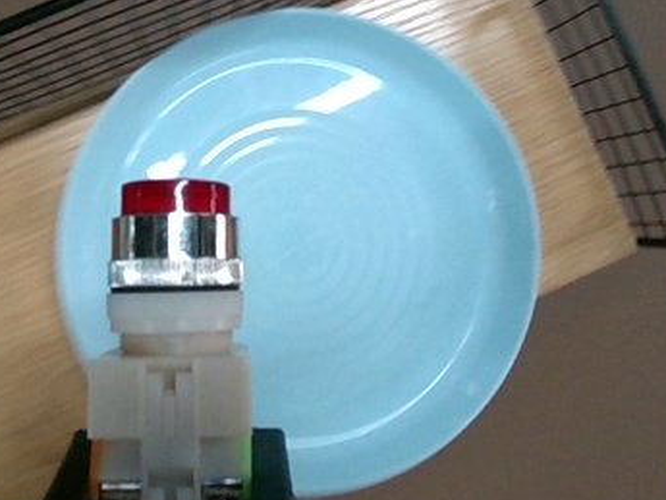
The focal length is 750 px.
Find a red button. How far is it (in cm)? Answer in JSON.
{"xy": [163, 195], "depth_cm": 15.0}
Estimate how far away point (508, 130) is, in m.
0.315
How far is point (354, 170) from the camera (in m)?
0.301
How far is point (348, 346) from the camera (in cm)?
29.9
